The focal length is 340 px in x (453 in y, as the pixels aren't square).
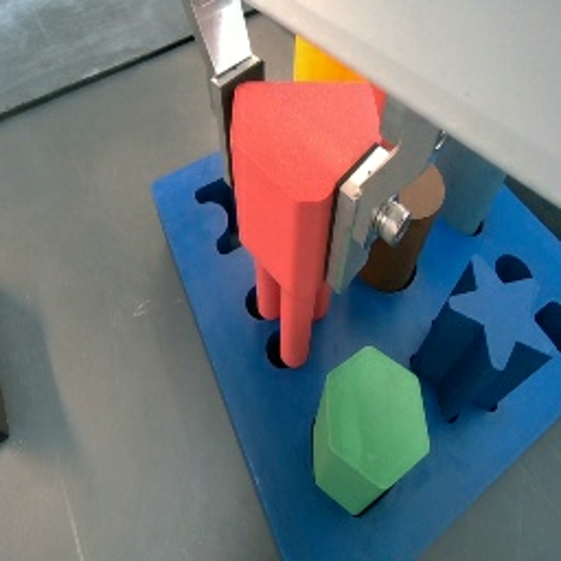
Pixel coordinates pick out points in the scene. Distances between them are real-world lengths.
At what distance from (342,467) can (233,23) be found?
0.131m

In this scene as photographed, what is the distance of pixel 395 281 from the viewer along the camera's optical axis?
202 mm

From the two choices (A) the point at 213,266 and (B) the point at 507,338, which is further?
(A) the point at 213,266

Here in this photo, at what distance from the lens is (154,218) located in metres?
0.300

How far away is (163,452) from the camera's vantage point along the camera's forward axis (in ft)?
0.710

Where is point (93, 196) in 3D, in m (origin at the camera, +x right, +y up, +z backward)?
(-0.166, 0.058, -0.311)

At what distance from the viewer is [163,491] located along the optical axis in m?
0.207

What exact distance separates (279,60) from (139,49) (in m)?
0.166

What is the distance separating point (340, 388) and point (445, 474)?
7.8 cm

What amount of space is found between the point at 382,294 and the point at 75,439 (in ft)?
0.681

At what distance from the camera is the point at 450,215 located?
0.227m

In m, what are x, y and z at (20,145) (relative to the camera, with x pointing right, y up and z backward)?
(-0.256, 0.102, -0.342)

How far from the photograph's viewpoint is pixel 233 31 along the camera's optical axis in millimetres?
129

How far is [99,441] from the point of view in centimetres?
21.9

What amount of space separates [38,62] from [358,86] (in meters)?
0.388

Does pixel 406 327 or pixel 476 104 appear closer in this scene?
pixel 476 104

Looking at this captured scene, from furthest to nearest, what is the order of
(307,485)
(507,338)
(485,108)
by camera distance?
(307,485), (507,338), (485,108)

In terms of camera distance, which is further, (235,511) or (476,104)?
(235,511)

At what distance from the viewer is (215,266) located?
217mm

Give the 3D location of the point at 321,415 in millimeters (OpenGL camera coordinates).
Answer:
(20, -43, -146)

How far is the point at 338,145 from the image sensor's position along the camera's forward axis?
0.382 feet

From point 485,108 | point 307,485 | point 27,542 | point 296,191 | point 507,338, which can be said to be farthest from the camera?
point 27,542
